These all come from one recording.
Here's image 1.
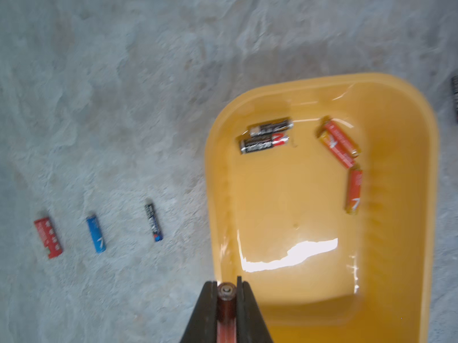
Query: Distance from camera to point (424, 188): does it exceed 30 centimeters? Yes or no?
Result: No.
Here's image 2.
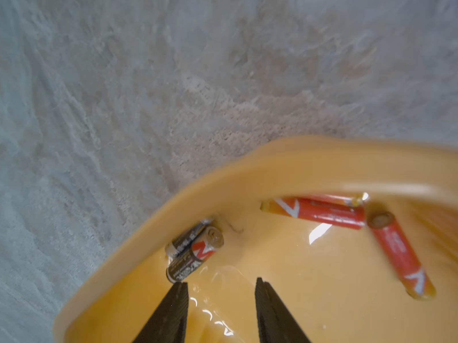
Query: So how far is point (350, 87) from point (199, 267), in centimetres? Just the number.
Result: 12.2
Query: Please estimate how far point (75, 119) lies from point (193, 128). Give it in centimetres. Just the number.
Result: 6.8
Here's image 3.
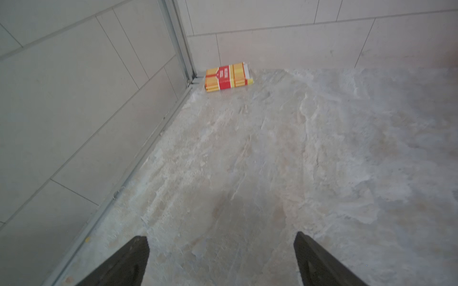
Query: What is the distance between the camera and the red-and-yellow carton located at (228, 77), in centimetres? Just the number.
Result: 35.7
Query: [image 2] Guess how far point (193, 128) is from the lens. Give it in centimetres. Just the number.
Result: 9.2
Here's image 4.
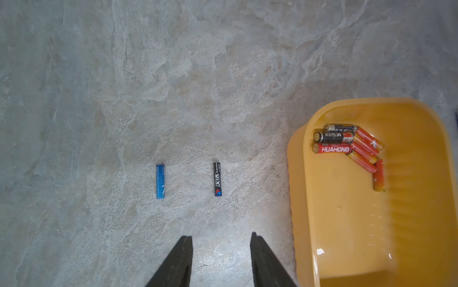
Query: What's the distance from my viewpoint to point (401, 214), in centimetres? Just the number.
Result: 21.4
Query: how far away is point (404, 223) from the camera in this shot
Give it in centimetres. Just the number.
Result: 21.2
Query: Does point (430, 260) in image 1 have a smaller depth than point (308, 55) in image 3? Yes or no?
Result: Yes.
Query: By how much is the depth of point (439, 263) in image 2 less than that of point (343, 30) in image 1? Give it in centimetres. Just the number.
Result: 9.8
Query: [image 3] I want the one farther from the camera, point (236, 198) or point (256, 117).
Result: point (256, 117)
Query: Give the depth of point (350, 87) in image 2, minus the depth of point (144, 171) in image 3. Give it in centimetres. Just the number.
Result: -17.8
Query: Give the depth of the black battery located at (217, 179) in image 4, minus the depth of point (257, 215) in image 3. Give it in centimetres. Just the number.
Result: 2.9
